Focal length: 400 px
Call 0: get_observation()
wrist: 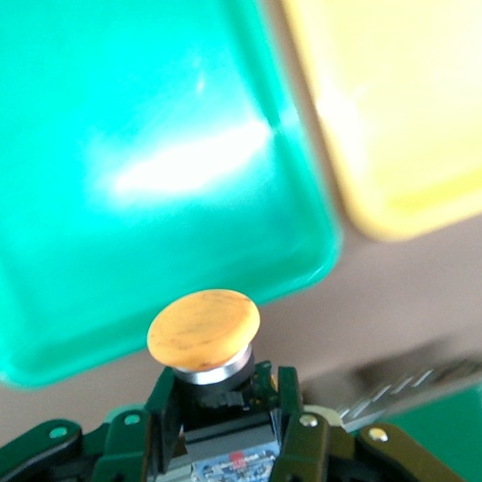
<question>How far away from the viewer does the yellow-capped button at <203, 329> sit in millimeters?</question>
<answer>137</answer>
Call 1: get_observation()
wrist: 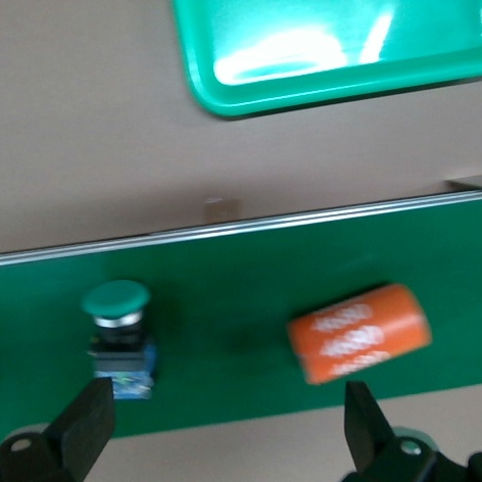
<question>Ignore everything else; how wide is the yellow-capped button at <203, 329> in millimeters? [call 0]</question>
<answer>37</answer>
